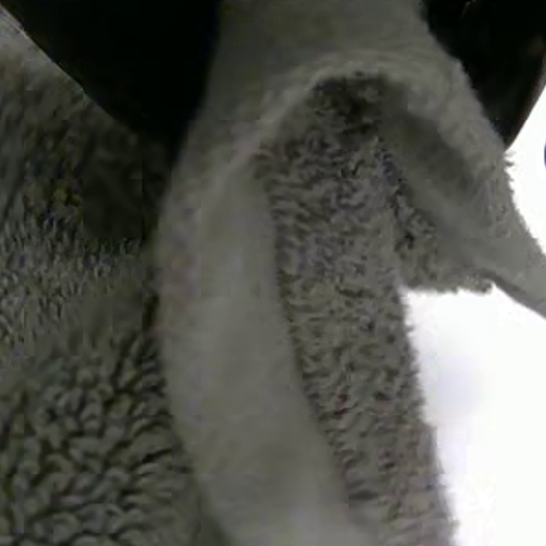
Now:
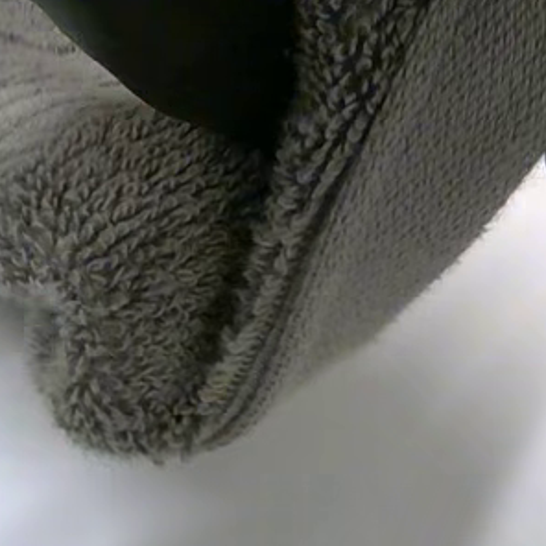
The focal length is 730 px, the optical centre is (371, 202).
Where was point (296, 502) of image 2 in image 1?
out of view
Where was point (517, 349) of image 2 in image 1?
out of view
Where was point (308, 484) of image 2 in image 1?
out of view
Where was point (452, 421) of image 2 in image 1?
out of view
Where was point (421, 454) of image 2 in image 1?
out of view
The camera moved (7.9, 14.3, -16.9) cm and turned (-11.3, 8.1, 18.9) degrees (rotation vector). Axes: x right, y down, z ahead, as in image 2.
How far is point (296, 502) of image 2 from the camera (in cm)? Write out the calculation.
In image 1: out of view, so can't triangulate
Depth ≈ 18.6 cm
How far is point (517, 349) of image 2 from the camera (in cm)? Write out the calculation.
In image 1: out of view, so can't triangulate
Depth ≈ 25.7 cm
